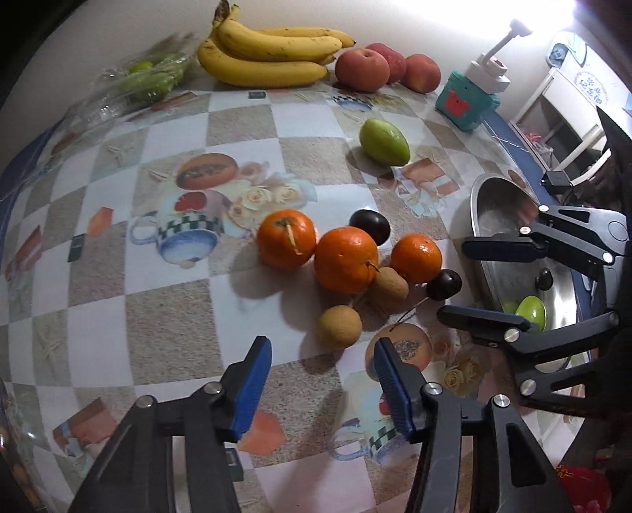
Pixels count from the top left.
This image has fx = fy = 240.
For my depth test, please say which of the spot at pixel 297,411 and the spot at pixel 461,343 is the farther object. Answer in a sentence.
For the spot at pixel 297,411 versus the spot at pixel 461,343, the deeper object is the spot at pixel 461,343.

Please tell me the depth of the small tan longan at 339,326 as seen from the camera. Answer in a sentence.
The scene depth at the small tan longan at 339,326 is 13.1 cm.

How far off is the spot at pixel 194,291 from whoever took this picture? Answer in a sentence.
The z-distance from the camera to the spot at pixel 194,291 is 14.0 cm.

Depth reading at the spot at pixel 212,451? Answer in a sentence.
In this image, the depth of the spot at pixel 212,451 is roughly 4.7 cm.

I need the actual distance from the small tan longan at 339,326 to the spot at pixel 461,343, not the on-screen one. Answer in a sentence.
A straight line from the small tan longan at 339,326 to the spot at pixel 461,343 would be 11.0 cm long.

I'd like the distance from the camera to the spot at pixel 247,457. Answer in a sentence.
Looking through the camera, the spot at pixel 247,457 is about 11.1 cm away.

